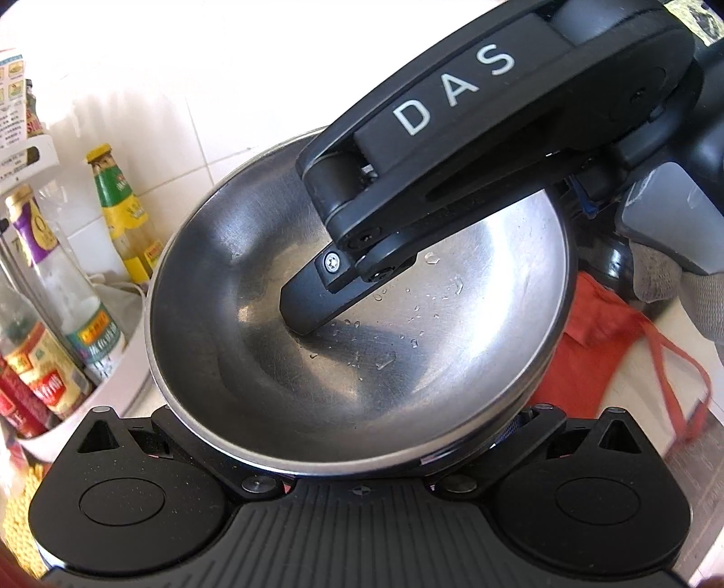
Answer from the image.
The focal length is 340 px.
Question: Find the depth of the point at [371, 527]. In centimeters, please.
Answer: 5.0 centimeters

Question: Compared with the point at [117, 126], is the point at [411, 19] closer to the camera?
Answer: no

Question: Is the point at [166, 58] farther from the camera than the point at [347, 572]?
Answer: yes

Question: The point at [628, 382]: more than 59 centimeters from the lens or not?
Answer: no

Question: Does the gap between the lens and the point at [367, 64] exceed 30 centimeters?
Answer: yes

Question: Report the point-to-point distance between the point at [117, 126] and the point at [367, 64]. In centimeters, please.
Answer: 52.0 centimeters

